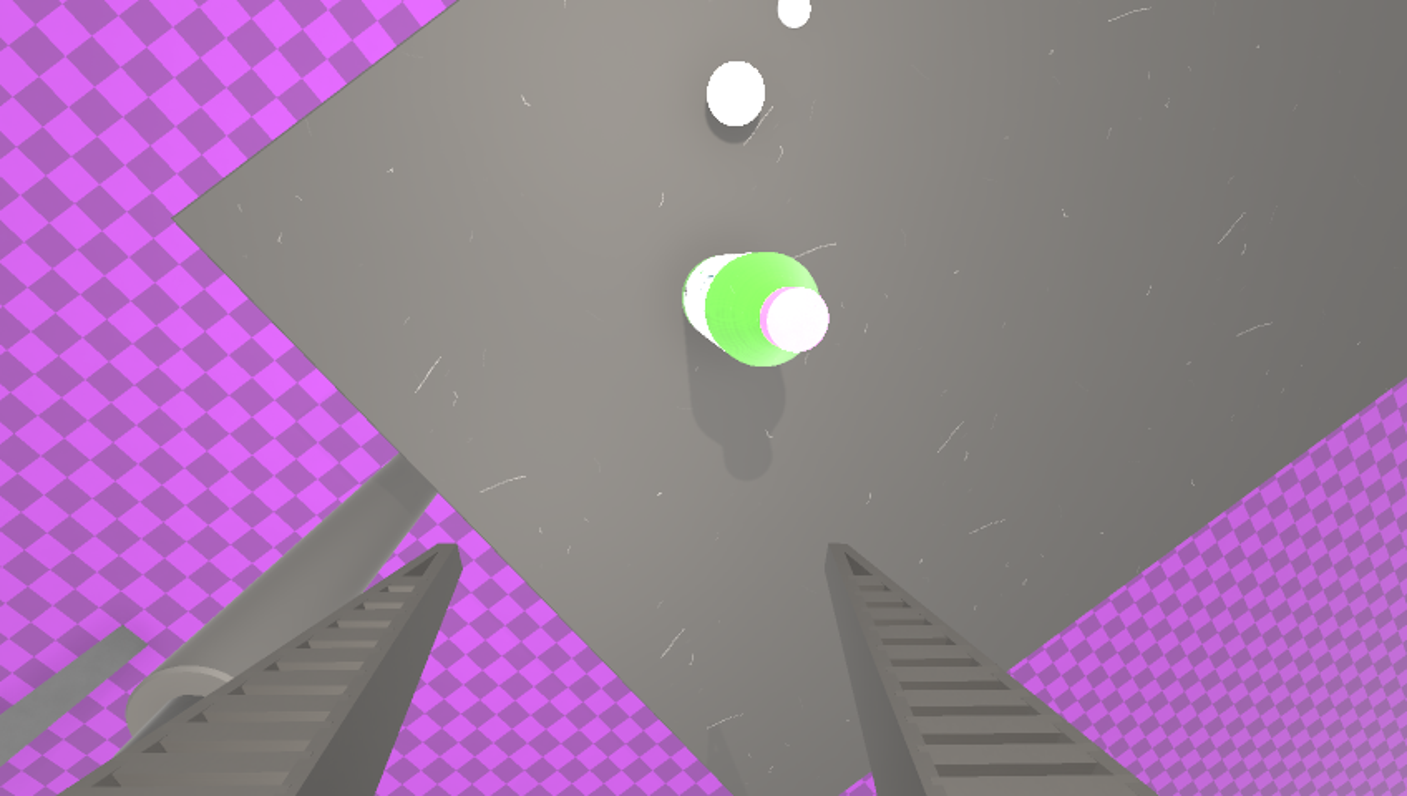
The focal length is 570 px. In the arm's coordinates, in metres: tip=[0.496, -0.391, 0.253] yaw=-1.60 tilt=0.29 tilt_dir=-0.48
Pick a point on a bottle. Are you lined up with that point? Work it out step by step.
Bottle: at (745, 304)
Where the gripper would land: (621, 358)
Gap right in the image ≈ 0.060 m
Gap up in the image ≈ 0.053 m
Image right, in the arm's axes = (cos(yaw), sin(yaw)) = (cos(-1.60), sin(-1.60)) = (-0.029, -1.000)
Image up, in the arm's axes = (-sin(yaw), cos(yaw)) = (1.000, -0.029)
Move = gap right × image right + gap up × image up = 0.060 × (-0.029, -1.000) + 0.053 × (1.000, -0.029) = (0.051, -0.062) m
Target = tip + move = (0.496, -0.391) + (0.051, -0.062) = (0.547, -0.453) m
Distance to move = √(0.051² + (-0.062)²) = 0.080 m
Lined up (within 0.02 m)? 0.080 ≥ 0.02, so no
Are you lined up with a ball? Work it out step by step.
Ball: at (735, 93)
Where the gripper would land: (621, 358)
Gap right in the image ≈ 0.078 m
Gap up in the image ≈ 0.183 m
Image right, in the arm's axes = (cos(yaw), sin(yaw)) = (cos(-1.60), sin(-1.60)) = (-0.029, -1.000)
Image up, in the arm's axes = (-sin(yaw), cos(yaw)) = (1.000, -0.029)
Move = gap right × image right + gap up × image up = 0.078 × (-0.029, -1.000) + 0.183 × (1.000, -0.029) = (0.181, -0.083) m
Target = tip + move = (0.496, -0.391) + (0.181, -0.083) = (0.677, -0.474) m
Distance to move = √(0.181² + (-0.083)²) = 0.199 m
Lined up (within 0.02 m)? 0.199 ≥ 0.02, so no
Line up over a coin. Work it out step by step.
Coin: at (793, 12)
Where the gripper would land: (621, 358)
Gap right in the image ≈ 0.126 m
Gap up in the image ≈ 0.249 m
Image right, in the arm's axes = (cos(yaw), sin(yaw)) = (cos(-1.60), sin(-1.60)) = (-0.029, -1.000)
Image up, in the arm's axes = (-sin(yaw), cos(yaw)) = (1.000, -0.029)
Move = gap right × image right + gap up × image up = 0.126 × (-0.029, -1.000) + 0.249 × (1.000, -0.029) = (0.245, -0.133) m
Target = tip + move = (0.496, -0.391) + (0.245, -0.133) = (0.741, -0.524) m
Distance to move = √(0.245² + (-0.133)²) = 0.279 m
Lined up before moving (within 0.02 m)? 0.279 ≥ 0.02, so no
